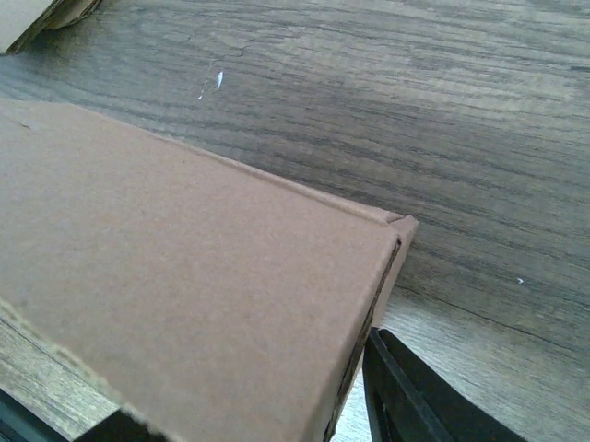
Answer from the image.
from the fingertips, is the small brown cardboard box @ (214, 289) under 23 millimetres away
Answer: Nope
